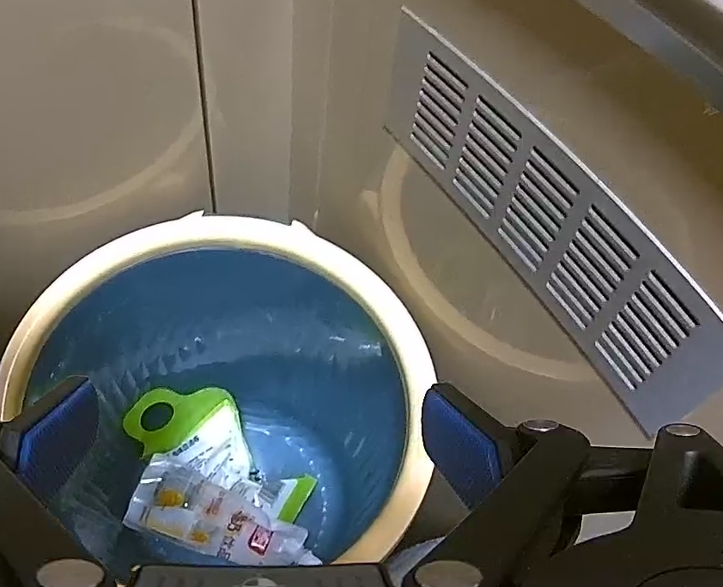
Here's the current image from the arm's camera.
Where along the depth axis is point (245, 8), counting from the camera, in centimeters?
Around 35.2 cm.
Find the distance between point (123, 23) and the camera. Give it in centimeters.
About 31.0 cm from the camera.
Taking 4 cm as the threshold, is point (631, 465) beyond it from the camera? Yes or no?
yes
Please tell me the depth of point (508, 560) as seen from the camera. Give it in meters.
0.066 m or so.
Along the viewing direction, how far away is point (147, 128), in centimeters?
I'd say 38.0 cm.
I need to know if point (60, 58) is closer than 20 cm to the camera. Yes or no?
no
